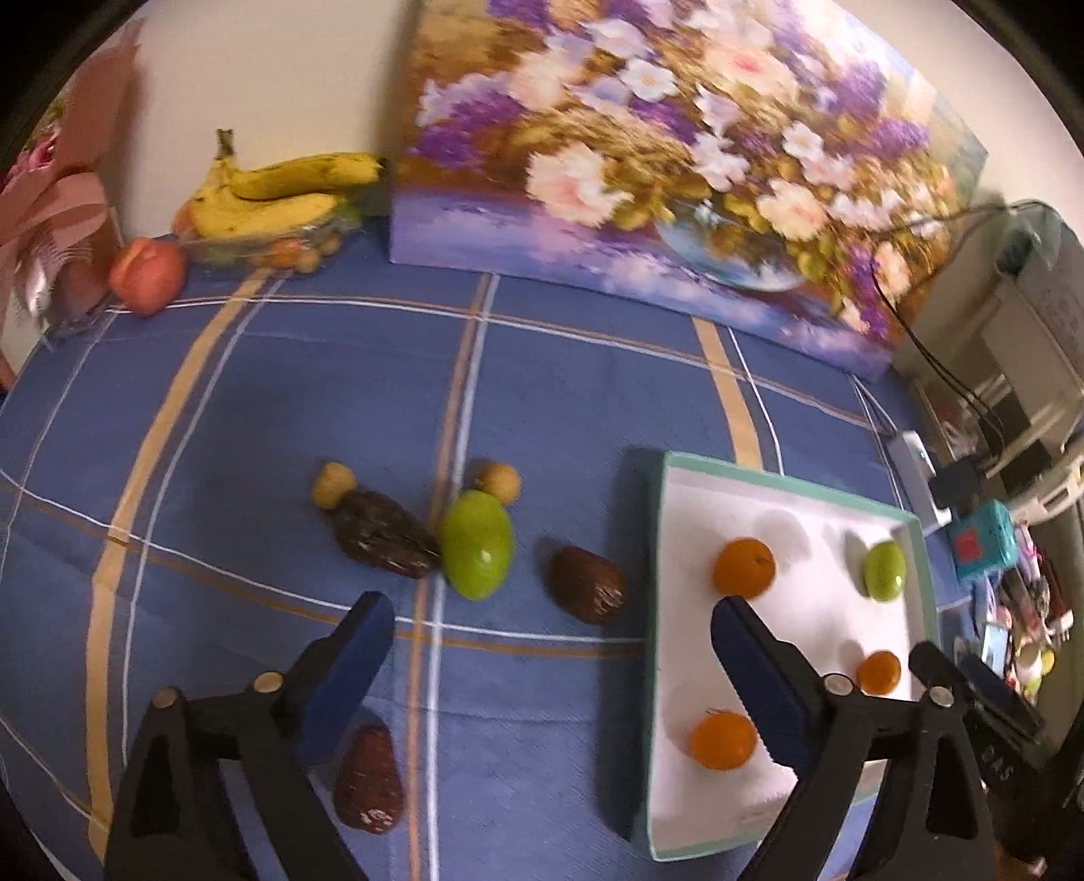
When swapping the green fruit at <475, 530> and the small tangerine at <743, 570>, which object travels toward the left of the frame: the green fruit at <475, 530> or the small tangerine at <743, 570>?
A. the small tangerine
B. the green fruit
A
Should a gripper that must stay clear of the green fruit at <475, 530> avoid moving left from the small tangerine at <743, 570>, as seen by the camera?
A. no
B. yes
B
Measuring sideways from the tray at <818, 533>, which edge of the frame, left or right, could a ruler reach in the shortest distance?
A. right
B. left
A
